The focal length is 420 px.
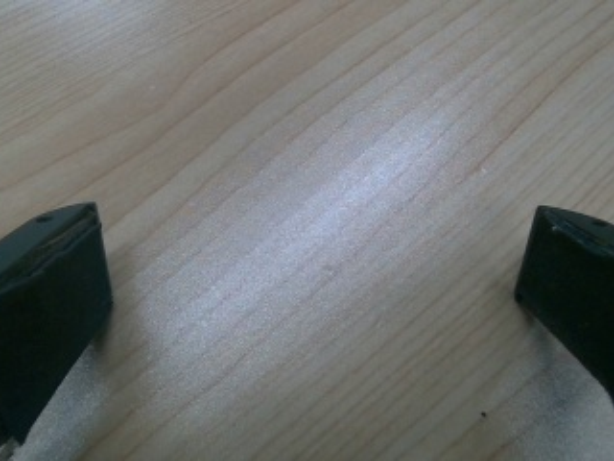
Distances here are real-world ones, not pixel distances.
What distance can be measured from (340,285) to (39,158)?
0.279 feet

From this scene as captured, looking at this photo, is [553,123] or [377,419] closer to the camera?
[377,419]

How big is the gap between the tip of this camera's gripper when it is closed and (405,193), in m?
0.03

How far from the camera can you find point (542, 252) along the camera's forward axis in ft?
0.27

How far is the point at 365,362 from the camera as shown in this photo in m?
0.09

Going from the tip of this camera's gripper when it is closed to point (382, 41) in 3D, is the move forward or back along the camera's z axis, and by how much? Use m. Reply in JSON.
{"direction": "forward", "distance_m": 0.021}

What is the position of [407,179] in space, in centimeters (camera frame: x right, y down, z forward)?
(2.6, -1.3, 11.1)

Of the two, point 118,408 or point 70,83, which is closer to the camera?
point 118,408

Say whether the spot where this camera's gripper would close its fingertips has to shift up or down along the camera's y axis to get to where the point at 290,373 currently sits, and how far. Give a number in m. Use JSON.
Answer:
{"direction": "down", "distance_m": 0.036}

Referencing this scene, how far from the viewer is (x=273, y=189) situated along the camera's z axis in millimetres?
107

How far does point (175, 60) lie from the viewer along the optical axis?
121 mm

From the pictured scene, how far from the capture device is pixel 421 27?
0.13 metres

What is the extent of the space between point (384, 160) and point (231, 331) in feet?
0.20

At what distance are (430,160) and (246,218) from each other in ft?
0.17

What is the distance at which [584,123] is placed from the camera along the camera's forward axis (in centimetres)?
12.2

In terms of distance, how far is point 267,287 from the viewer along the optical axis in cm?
9.8

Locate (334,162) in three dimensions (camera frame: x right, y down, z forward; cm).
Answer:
(0.7, -1.8, 11.2)

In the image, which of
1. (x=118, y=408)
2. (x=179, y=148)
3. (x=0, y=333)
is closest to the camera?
(x=0, y=333)

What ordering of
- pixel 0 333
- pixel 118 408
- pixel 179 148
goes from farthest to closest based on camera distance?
pixel 179 148
pixel 118 408
pixel 0 333

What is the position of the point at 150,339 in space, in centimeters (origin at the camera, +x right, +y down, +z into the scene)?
(-3.5, 2.4, 9.1)

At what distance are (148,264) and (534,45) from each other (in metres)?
0.13

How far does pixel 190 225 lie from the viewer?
102mm

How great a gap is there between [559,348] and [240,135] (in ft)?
0.31

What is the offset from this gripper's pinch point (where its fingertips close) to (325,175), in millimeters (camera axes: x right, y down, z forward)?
(5, -10, 2)

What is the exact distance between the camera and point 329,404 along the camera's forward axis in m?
0.09

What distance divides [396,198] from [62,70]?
102mm

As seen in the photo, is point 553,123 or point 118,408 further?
point 553,123
